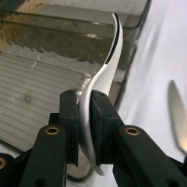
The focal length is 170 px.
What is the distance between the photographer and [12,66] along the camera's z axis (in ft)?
0.93

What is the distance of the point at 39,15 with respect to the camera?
22.8cm

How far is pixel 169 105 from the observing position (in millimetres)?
236

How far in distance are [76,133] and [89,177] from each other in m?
0.13

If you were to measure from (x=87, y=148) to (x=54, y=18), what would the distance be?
19.3 centimetres

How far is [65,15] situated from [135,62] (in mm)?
197

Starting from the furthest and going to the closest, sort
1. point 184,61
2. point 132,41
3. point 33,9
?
point 33,9, point 184,61, point 132,41

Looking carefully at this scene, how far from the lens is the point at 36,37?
0.25m

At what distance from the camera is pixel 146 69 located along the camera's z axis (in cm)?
27.2

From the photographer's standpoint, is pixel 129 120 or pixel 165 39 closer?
pixel 129 120

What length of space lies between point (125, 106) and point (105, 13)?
0.729 feet

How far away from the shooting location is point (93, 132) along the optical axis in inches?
3.53

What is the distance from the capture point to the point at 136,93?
0.25 metres

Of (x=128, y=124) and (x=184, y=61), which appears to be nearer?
(x=128, y=124)

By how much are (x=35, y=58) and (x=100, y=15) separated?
16.9 centimetres

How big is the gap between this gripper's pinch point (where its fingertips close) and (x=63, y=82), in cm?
15.5

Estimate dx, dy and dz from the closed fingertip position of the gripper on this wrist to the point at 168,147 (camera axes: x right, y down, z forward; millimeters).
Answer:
(93, 54, 94)

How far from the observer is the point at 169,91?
24.7 cm

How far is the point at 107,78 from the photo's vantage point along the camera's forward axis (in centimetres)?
12.9

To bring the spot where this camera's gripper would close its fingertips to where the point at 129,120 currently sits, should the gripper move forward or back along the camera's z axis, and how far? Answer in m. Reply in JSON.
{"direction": "forward", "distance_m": 0.112}

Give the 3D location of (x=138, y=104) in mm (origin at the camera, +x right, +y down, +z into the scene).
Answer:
(59, 14, 239)

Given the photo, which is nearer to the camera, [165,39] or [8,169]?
[8,169]

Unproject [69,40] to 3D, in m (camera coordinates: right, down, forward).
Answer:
(-0.033, -0.073, 0.231)

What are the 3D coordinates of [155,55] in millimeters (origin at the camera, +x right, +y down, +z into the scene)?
(96, -60, 286)

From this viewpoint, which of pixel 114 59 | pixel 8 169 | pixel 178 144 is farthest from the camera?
pixel 178 144

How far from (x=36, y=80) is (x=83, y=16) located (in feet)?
0.61

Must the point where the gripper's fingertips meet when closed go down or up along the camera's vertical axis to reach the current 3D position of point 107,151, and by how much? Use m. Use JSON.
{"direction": "down", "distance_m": 0.020}
